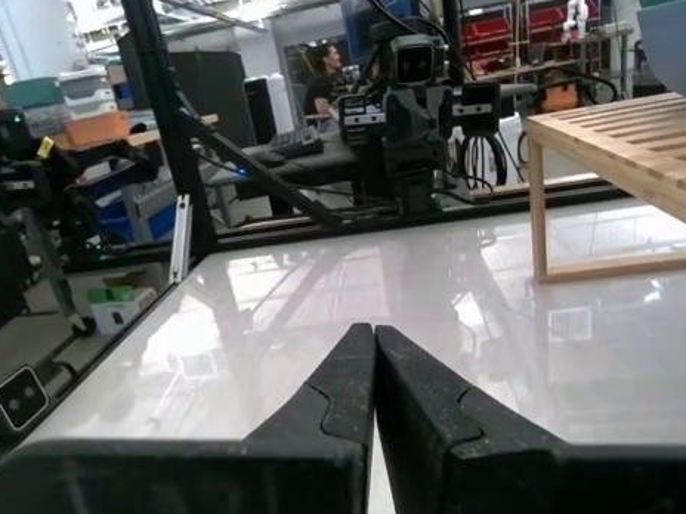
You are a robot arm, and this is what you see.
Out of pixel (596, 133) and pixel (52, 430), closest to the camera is pixel (596, 133).
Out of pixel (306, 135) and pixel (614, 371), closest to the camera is pixel (614, 371).
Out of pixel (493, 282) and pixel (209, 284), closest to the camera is pixel (493, 282).
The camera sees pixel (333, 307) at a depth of 0.546 metres.
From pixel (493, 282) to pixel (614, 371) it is 0.182 metres.
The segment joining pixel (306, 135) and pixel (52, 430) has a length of 1.081 metres.
